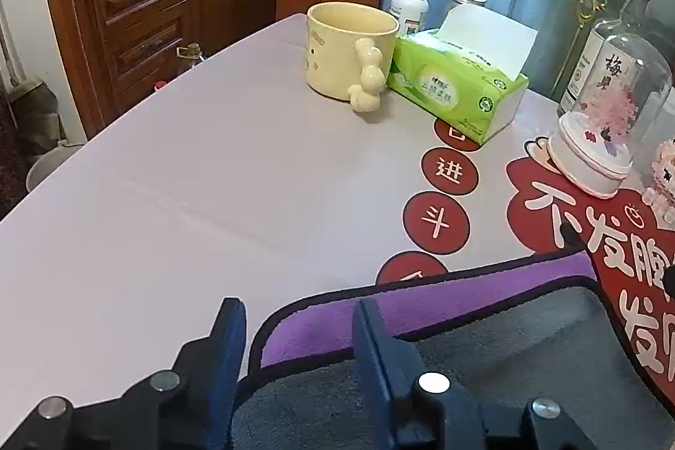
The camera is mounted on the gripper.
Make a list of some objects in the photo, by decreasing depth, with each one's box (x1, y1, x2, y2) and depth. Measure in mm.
green tissue pack: [388, 31, 528, 145]; 335 mm
yellow mug: [305, 2, 398, 112]; 325 mm
purple cloth: [260, 251, 596, 366]; 217 mm

